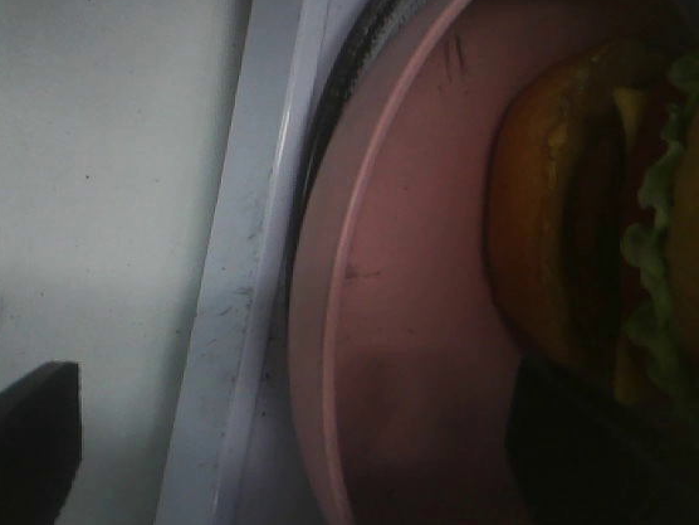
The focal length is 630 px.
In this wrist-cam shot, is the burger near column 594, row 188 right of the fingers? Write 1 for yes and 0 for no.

1

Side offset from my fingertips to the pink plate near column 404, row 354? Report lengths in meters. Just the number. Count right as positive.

0.035

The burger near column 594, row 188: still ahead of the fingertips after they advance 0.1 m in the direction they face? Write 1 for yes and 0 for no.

0

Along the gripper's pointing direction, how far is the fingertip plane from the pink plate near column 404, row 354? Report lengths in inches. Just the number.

2.7

